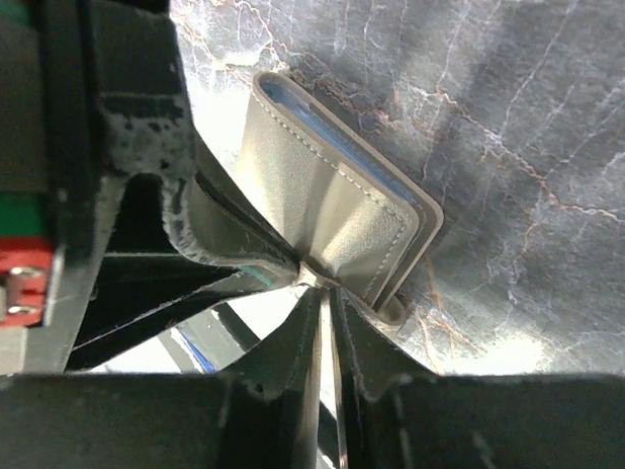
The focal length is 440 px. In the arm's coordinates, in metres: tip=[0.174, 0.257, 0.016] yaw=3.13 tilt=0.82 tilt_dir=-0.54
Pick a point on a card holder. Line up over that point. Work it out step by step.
Card holder: at (330, 209)
Spot straight below the gripper: (360, 274)
Gap right in the picture ~ -0.005 m
Gap up in the picture ~ 0.029 m
Picture right, in the arm's axes = (cos(yaw), sin(yaw)) = (cos(3.13), sin(3.13)) = (-1.000, 0.012)
Picture up, in the arm's axes = (-sin(yaw), cos(yaw)) = (-0.012, -1.000)
Move = gap right * picture right + gap up * picture up = -0.005 * (-1.000, 0.012) + 0.029 * (-0.012, -1.000) = (0.005, -0.029) m
Goal = tip + move = (0.174, 0.257) + (0.005, -0.029) = (0.179, 0.228) m
Length of the move = sqrt(0.005**2 + (-0.029)**2) = 0.029 m
Already lined up (within 0.02 m)? 0.029 >= 0.02, so no
